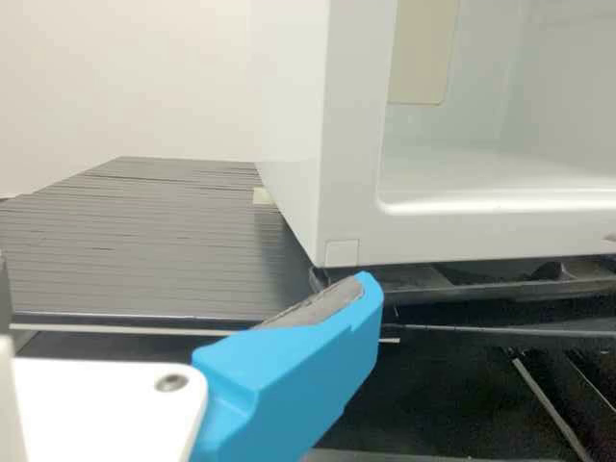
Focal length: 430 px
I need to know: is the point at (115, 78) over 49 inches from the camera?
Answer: no
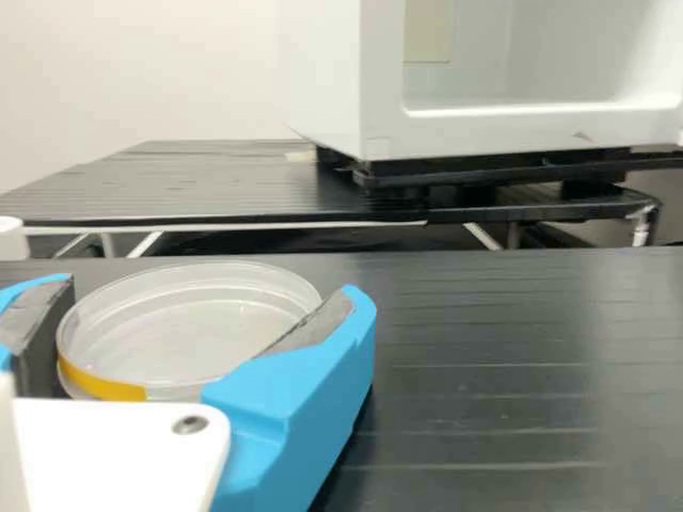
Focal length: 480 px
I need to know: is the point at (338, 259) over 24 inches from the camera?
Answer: no
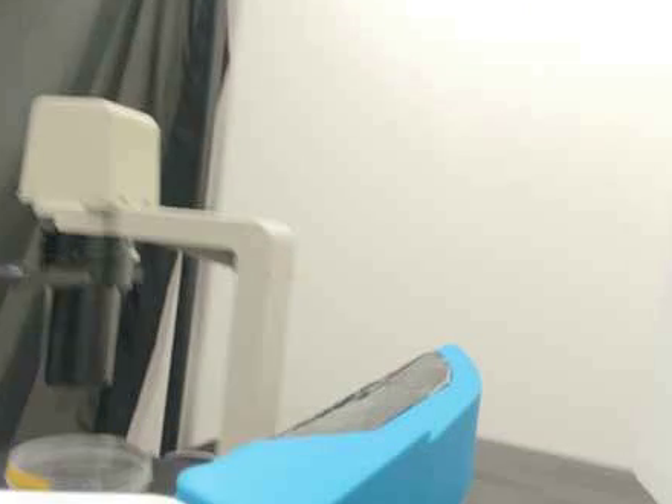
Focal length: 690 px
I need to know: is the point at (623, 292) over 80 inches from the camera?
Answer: no
